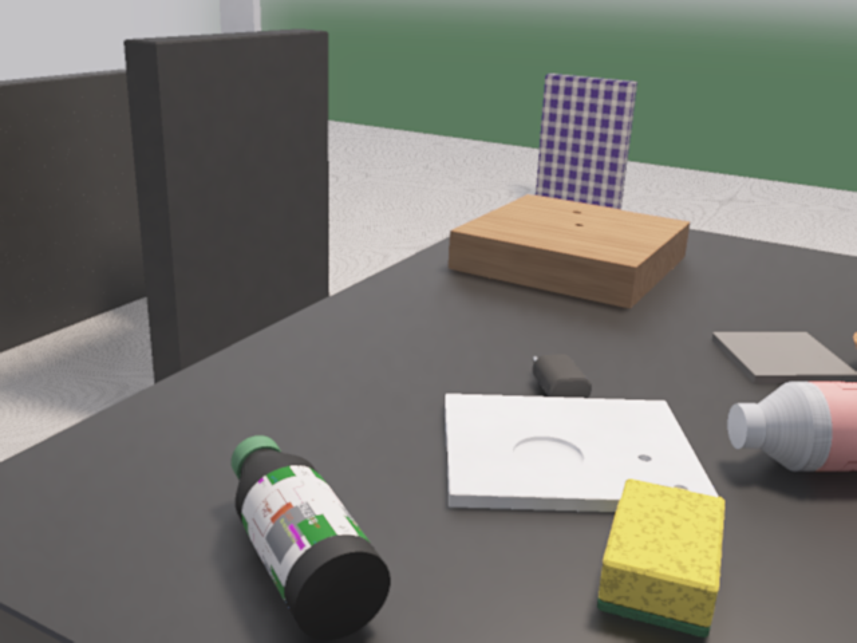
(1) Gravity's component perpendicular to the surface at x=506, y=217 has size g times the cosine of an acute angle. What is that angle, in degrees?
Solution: 0
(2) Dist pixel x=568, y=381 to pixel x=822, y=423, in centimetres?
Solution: 18
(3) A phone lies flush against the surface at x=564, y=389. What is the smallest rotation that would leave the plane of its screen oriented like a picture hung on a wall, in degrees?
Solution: 1
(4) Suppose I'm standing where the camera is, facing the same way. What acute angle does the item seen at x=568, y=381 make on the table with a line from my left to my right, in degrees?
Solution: 79
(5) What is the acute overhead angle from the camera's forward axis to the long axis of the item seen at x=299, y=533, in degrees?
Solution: 29
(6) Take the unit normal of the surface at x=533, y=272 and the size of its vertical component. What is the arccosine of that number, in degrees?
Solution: 90
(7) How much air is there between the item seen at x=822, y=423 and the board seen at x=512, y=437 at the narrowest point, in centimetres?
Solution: 3
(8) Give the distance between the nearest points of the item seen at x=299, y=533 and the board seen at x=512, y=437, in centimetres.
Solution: 8
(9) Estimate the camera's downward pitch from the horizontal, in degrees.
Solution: 22
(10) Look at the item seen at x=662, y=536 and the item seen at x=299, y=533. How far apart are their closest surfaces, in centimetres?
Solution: 11
